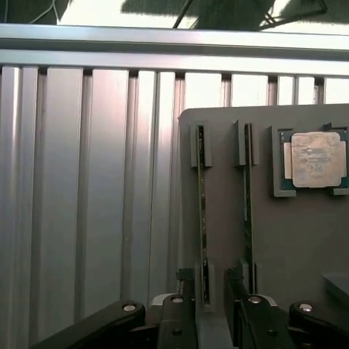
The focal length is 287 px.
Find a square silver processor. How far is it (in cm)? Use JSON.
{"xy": [315, 160], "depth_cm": 22.3}
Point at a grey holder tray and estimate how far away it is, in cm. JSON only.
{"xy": [308, 240], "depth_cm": 23.6}
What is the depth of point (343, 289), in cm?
21.3
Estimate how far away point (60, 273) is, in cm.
24.6
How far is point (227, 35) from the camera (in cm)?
24.5
